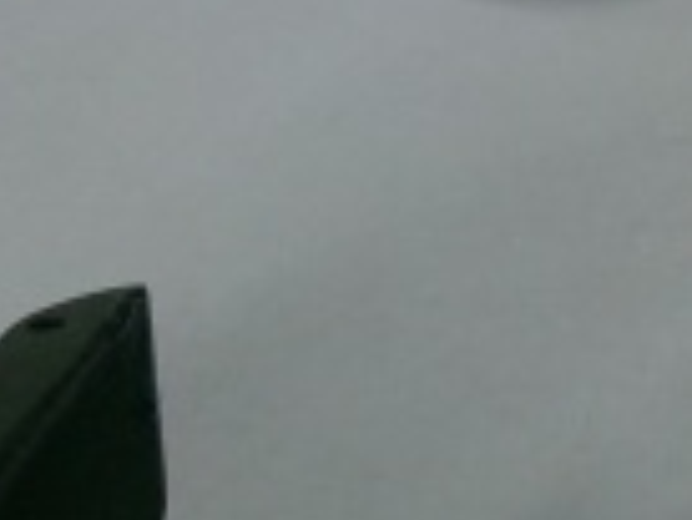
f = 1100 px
pixel (x=608, y=310) z distance from camera - 15.7 cm.
point-to-point distance pixel (x=608, y=310)–pixel (x=164, y=366) - 6.6 cm.
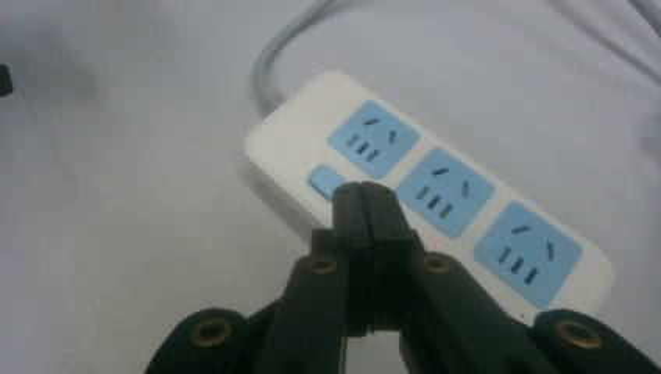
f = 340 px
pixel (x=431, y=231) z distance from camera - 14.7 cm.
point-to-point distance pixel (x=560, y=91)–pixel (x=627, y=55) - 5.6 cm.
